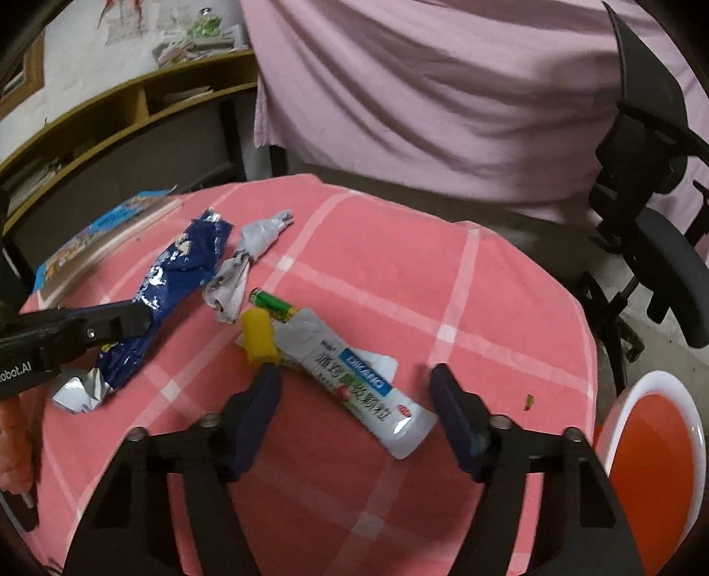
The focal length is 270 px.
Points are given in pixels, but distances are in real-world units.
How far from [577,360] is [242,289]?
0.211m

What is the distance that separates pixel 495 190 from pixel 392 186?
372 millimetres

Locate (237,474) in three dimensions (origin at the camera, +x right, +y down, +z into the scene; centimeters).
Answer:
(-3.3, 5.2, 6.1)

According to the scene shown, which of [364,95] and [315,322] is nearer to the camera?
[315,322]

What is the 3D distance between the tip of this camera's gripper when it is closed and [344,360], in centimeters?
1.7

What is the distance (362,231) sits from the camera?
0.180 m

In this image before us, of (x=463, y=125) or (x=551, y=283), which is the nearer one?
(x=551, y=283)

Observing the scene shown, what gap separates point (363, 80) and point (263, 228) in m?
0.772

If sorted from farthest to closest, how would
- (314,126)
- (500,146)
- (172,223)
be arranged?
1. (314,126)
2. (500,146)
3. (172,223)

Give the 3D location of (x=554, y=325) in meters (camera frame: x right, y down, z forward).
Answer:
(0.130, 0.019, 0.139)

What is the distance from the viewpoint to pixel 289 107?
0.745m

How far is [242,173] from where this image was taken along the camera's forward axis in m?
1.203

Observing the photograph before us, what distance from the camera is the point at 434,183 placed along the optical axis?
0.786 meters

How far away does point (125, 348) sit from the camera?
0.105m

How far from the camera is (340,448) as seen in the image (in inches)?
3.82

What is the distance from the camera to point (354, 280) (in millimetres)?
158

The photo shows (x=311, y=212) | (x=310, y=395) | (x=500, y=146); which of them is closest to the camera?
(x=310, y=395)

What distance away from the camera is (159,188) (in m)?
0.870

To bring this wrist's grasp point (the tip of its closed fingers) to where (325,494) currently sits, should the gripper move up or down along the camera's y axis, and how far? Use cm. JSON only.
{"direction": "down", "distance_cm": 3.8}

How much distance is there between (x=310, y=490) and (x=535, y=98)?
882 mm

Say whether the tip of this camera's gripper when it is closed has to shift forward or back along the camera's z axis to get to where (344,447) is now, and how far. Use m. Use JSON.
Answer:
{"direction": "back", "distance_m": 0.032}

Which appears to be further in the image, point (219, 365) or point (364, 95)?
point (364, 95)

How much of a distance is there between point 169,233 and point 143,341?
0.125 meters

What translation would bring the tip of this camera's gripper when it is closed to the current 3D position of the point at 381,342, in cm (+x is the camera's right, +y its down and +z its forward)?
(1.4, -1.3, 0.4)

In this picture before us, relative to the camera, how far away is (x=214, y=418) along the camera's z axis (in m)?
0.073

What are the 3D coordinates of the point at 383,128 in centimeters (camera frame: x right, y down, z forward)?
(9.9, -52.1, 73.3)

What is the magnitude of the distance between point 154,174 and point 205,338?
1132 millimetres
